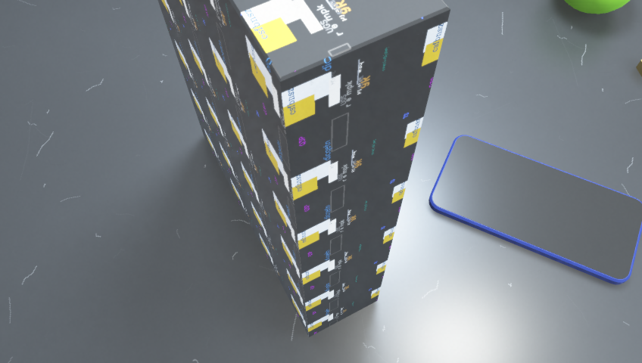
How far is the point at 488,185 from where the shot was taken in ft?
1.559

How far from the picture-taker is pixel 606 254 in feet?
1.465

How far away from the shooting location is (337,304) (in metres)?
0.391

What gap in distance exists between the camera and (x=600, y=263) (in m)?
0.443

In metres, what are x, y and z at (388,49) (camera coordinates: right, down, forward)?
(0.020, -0.040, 0.179)

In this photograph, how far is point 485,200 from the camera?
469mm

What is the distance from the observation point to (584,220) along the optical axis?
0.460 meters

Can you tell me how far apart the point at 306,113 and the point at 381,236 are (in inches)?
5.88

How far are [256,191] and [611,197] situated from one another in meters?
0.298

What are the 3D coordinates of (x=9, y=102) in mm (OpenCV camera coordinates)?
(-277, -70, 528)

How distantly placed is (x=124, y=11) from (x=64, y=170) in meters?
0.178

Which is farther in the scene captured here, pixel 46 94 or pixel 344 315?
pixel 46 94

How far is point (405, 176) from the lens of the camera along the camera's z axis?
26.8 centimetres

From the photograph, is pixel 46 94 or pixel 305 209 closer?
pixel 305 209

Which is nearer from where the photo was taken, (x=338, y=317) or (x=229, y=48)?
(x=229, y=48)

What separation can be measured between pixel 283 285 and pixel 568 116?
28.8cm

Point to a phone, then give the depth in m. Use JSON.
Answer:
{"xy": [540, 208], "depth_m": 0.465}

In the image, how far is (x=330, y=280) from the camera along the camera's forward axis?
13.44 inches
